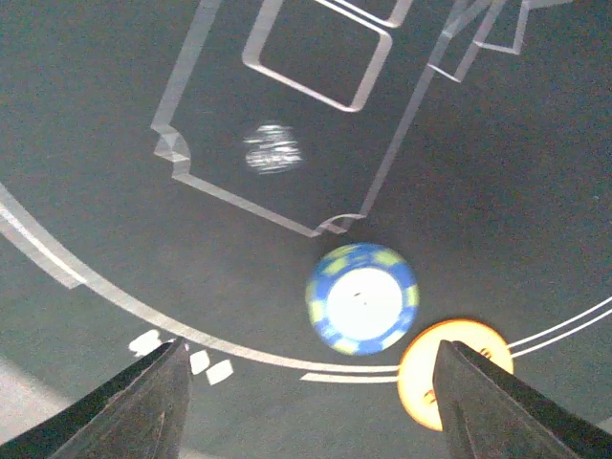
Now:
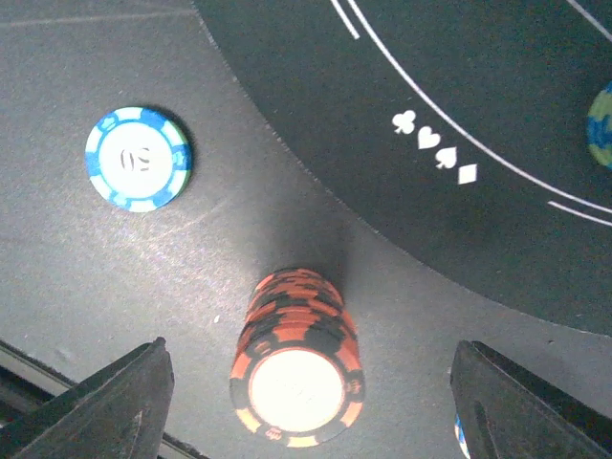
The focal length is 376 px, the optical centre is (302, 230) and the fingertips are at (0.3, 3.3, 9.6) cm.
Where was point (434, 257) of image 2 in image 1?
[215, 446]
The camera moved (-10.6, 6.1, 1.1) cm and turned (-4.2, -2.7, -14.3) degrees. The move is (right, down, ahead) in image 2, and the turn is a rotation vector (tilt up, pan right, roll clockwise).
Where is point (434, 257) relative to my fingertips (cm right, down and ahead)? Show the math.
In image 1: (215, 446)
Lens distortion: small
With the camera's turn undone = (215, 446) rotated by (4.2, 2.7, 14.3) degrees = (191, 384)
Parallax in x = 191 − 434 = -243 px
Pixels from centre = 191 − 302 = -111 px
Depth = (focal length × move right − pixels from centre × move ahead) ÷ parallax = (376 × (-10.6) − (-111) × 1.1) ÷ (-243) = (-3985.6 − (-122.1)) ÷ (-243) = -3863.5 ÷ (-243) = 15.9 cm
Right of the camera = (x − centre x) × depth ÷ focal length = (434 − 302) × 15.9 ÷ 376 = 5.6 cm
Down from the camera = (y − centre y) × depth ÷ focal length = (257 − 230) × 15.9 ÷ 376 = 1.1 cm
Offset = (right, down, depth) − fingertips = (5.6, 1.1, 15.9) − (0.3, 3.3, 9.6) = (5.3, -2.2, 6.3) cm
Would closing now pinch that exact spot? no
